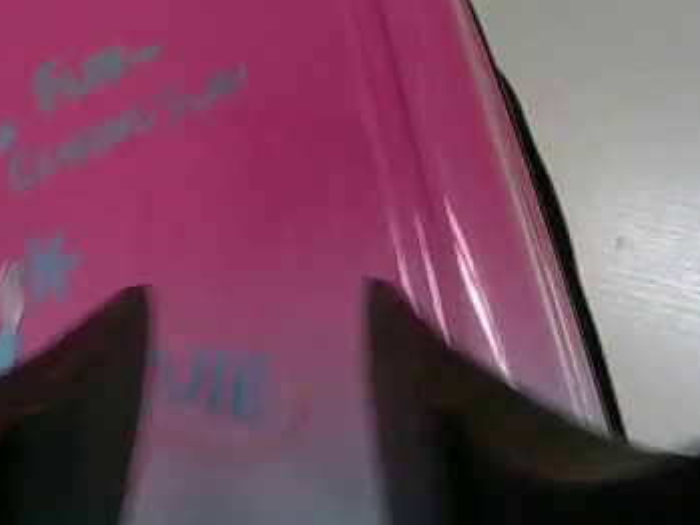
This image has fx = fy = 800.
* **closest between the surface at 428,313 and the surface at 634,285:** surface at 428,313
* **the surface at 696,191 compared to the surface at 49,407, nearer:** surface at 49,407
* **the surface at 608,17 camera depth (cm):** 43.1
* **the surface at 608,17 to the surface at 428,313 straight line (cm):** 31.0
* **the surface at 522,283 camera depth (cm):** 18.3
